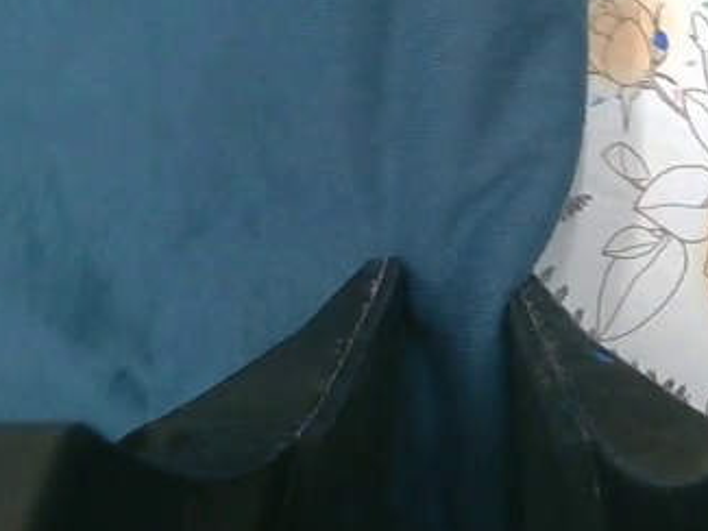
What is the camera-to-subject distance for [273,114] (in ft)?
0.51

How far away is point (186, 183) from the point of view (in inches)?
6.47

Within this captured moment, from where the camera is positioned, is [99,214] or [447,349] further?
[99,214]

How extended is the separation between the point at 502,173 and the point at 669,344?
0.181ft

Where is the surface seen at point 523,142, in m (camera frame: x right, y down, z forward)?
(0.029, -0.021, 0.143)

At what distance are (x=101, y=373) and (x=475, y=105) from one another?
3.52 inches

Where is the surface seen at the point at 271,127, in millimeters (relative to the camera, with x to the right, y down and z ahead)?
(-15, -25, 156)

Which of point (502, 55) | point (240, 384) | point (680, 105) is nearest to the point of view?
point (240, 384)

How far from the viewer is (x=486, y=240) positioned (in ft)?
0.47

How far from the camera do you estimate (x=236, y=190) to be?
160 mm

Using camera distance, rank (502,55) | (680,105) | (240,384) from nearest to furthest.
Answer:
(240,384) → (502,55) → (680,105)

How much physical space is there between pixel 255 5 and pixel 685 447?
0.11m

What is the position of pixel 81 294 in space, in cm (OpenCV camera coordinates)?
(-5.2, 0.5, 17.5)

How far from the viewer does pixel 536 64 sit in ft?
0.47

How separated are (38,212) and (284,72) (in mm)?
59

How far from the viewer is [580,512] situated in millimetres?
67

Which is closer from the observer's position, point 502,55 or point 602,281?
point 502,55

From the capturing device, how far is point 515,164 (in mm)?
143

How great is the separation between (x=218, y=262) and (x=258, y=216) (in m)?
0.01

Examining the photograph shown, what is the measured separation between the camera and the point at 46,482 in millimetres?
36

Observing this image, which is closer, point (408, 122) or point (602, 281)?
point (408, 122)

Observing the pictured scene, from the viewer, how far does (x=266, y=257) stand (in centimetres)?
15.9

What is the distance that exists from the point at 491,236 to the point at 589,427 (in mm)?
68
